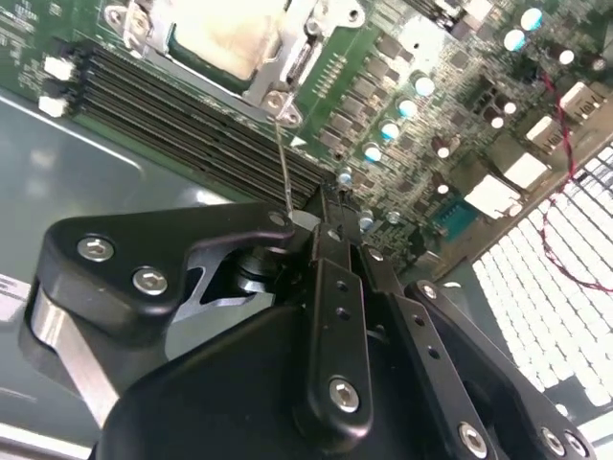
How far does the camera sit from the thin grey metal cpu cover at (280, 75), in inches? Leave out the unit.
7.1
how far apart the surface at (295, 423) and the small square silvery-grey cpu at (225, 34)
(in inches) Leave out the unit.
6.4
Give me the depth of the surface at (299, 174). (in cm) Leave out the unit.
21.5
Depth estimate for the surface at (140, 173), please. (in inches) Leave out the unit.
8.2
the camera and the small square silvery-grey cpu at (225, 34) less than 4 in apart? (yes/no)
No.
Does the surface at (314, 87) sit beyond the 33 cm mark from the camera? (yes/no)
No.
